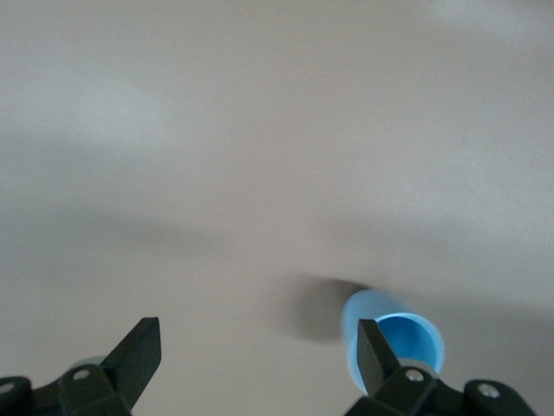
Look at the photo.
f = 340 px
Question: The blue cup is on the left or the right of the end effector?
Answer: Right

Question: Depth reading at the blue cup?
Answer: 33.0 cm

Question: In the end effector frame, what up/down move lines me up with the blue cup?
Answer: Down: 7.7 cm

